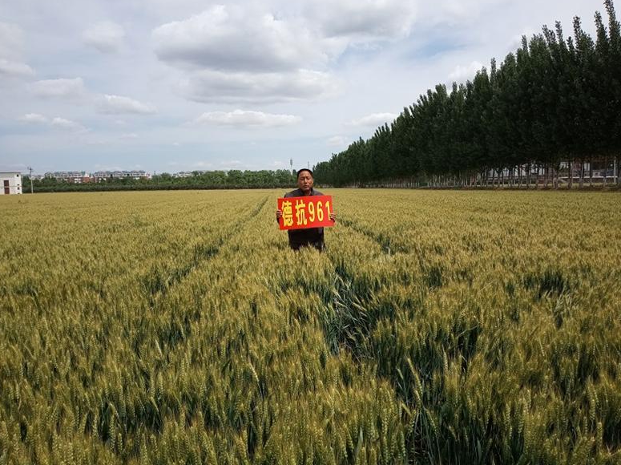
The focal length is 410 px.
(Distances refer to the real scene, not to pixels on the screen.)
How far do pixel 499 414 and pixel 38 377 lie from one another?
2376mm

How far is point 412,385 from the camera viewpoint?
7.80ft

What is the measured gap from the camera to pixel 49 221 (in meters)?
17.3

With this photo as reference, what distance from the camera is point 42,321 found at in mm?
3058

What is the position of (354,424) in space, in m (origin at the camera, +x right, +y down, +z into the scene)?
(0.18, 0.76, 1.62)

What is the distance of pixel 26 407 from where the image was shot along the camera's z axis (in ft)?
6.37

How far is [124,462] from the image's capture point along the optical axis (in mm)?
1572

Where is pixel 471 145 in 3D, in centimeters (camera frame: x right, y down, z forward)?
(1950, -1052, 4910)

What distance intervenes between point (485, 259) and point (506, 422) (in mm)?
3792

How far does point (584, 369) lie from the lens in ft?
7.63

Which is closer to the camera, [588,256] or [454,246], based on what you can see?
[588,256]

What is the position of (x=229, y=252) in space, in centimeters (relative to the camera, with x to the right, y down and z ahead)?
(-147, 36, 742)

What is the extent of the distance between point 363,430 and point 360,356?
63.8 inches

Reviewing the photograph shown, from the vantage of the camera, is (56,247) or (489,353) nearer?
(489,353)

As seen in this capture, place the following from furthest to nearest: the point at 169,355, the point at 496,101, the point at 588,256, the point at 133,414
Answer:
the point at 496,101, the point at 588,256, the point at 169,355, the point at 133,414

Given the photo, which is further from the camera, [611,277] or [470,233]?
[470,233]

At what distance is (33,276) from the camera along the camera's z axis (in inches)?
200

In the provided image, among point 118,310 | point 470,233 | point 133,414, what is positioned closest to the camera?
point 133,414

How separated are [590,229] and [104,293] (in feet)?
31.3

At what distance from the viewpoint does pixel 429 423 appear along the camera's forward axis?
6.56ft

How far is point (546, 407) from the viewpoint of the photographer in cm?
173

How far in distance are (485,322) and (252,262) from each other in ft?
12.0

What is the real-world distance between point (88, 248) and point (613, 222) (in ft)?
41.9
